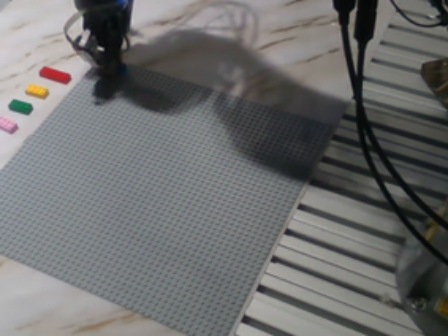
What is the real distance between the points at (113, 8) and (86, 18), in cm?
4.2
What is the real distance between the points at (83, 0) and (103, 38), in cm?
7.7
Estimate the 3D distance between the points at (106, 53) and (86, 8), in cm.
9.0
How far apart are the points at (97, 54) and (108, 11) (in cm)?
7.2
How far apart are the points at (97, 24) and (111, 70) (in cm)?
10.3
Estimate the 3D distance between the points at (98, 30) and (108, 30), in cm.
1.6
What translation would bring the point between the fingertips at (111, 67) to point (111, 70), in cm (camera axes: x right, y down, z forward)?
0.2, 0.8, -2.2
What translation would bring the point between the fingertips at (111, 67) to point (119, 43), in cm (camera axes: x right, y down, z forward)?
1.4, -3.3, -2.2
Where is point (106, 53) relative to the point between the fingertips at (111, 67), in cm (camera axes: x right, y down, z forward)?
-0.2, -1.3, -5.7
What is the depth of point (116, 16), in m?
1.044
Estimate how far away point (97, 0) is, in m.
0.976
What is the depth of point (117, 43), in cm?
109.7
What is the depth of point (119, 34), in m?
1.075
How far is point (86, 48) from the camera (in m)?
1.011
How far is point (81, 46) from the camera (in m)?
1.014
